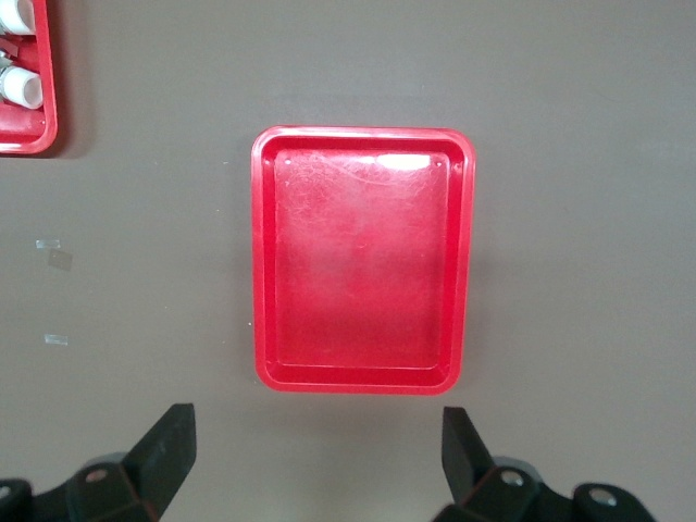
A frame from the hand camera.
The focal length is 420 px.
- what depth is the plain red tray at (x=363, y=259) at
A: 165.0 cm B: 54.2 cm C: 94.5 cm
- B: 54.2 cm
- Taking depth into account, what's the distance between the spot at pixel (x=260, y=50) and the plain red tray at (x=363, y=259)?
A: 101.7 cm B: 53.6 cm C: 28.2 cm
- C: 28.2 cm
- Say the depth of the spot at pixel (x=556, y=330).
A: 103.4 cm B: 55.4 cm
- B: 55.4 cm
